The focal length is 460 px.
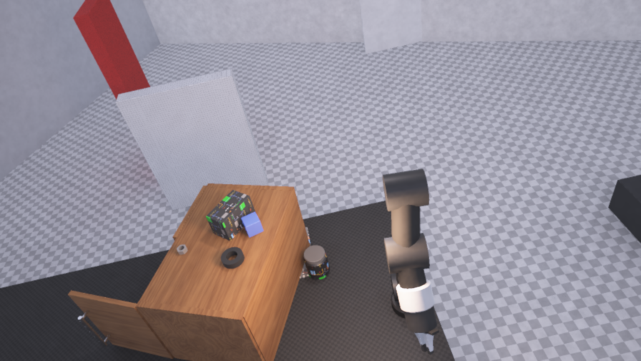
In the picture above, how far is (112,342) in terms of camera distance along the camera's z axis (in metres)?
1.465

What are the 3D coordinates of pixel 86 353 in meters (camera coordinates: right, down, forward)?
(-0.741, 0.548, 1.473)

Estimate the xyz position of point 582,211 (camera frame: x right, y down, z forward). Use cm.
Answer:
(137.6, 16.3, 243.7)

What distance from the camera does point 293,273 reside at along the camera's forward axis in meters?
1.491

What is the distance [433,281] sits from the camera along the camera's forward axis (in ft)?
7.448

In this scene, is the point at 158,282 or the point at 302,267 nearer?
the point at 158,282

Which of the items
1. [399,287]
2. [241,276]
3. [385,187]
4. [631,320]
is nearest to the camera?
[385,187]

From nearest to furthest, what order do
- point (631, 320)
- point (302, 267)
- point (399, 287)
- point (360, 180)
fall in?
point (399, 287) < point (302, 267) < point (631, 320) < point (360, 180)

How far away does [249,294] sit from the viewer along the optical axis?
1193mm

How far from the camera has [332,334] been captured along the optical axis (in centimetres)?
137.9

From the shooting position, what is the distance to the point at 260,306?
123.8 cm

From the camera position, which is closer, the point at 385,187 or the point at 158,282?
the point at 385,187

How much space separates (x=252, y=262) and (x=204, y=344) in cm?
26.6

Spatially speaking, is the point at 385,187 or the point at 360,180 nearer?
the point at 385,187

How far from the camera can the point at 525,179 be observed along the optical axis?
267.8cm

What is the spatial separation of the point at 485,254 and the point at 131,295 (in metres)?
1.652

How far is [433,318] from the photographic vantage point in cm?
100.6

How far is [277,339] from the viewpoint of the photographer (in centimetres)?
136.9

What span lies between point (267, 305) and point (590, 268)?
1675 mm

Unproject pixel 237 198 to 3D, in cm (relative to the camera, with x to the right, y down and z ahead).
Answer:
(-24.2, 5.3, 136.1)

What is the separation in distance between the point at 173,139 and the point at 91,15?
77.8 cm

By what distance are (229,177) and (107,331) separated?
1554 millimetres

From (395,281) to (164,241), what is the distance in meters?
1.868
